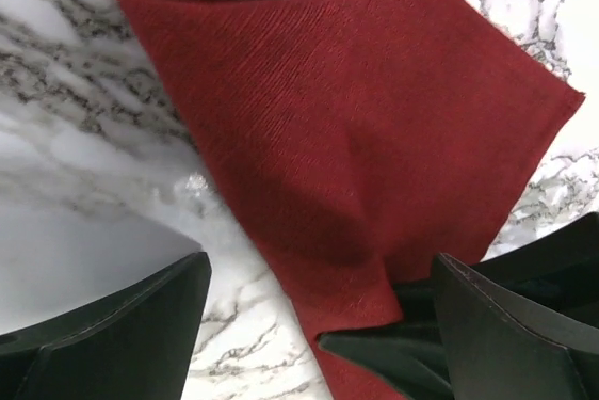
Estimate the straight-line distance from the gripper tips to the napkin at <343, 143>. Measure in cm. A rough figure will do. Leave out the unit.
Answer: 4
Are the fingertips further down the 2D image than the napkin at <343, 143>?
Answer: yes
